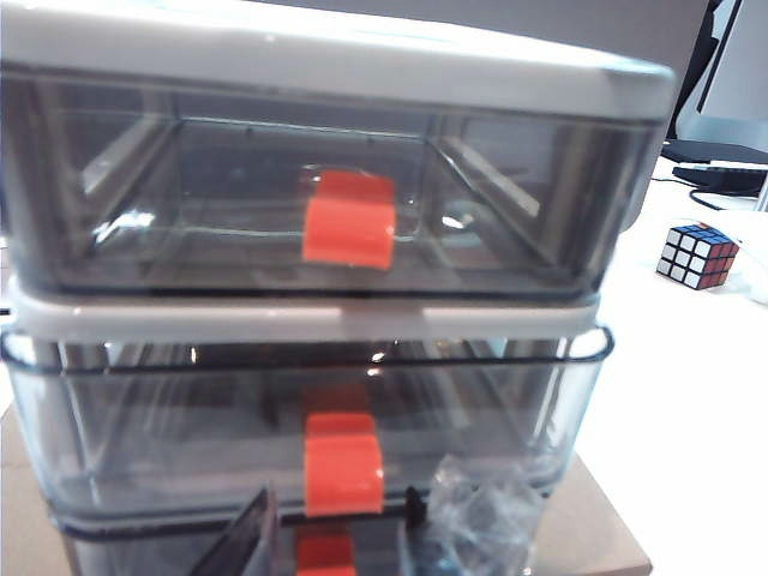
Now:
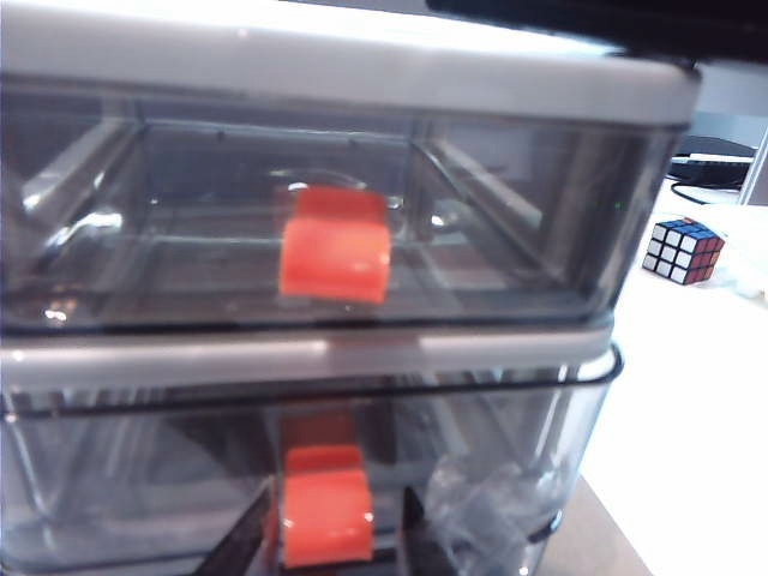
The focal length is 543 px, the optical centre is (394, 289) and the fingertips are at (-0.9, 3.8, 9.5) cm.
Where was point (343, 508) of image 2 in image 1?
[356, 466]
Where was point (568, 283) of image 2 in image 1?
[559, 266]
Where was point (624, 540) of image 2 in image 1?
[620, 522]
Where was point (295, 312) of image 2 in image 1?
[314, 281]
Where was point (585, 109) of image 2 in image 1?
[575, 106]
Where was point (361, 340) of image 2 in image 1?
[371, 307]
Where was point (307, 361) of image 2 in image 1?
[323, 324]
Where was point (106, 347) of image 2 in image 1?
[150, 305]
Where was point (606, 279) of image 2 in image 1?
[593, 263]
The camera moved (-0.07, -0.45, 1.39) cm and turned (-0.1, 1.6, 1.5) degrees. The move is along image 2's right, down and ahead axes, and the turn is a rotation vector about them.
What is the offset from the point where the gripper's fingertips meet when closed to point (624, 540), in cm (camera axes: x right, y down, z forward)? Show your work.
Match in image 1: (620, 522)
Lens distortion: small
Corrected for the turn = (620, 522) rotated by (0.1, -1.6, -1.5) degrees = (608, 513)
Disparity in y = 513 - 540 = -27 px
Pixels from centre = 513 - 289 = 224 px
Depth = (focal length * move down - pixels from centre * move ahead) / disparity = (543 * (-0.45) - 224 * 1.39) / (-27) = (-244.35 - 311.36) / (-27) = -555.71 / (-27) = 20.6 cm
Right of the camera = (x - centre x) * depth / focal length = (624 - 394) * 20.6 / 543 = 8.7 cm
Down from the camera = (y - centre y) * depth / focal length = (540 - 289) * 20.6 / 543 = 9.5 cm
From the fingertips = (right, down, depth) - fingertips = (8.7, 9.5, 20.6) - (-0.9, 3.8, 9.5) = (9.6, 5.7, 11.1) cm
Would closing now pinch that exact spot? no
